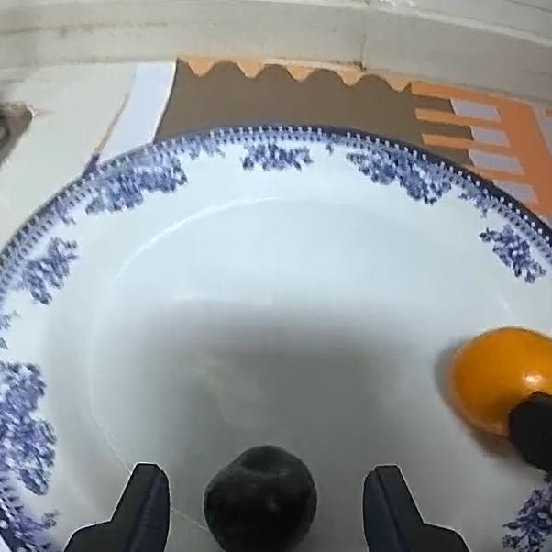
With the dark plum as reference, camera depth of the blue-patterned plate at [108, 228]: farther.
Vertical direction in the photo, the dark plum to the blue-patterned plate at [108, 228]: up.
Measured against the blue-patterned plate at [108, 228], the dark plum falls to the right in the image.
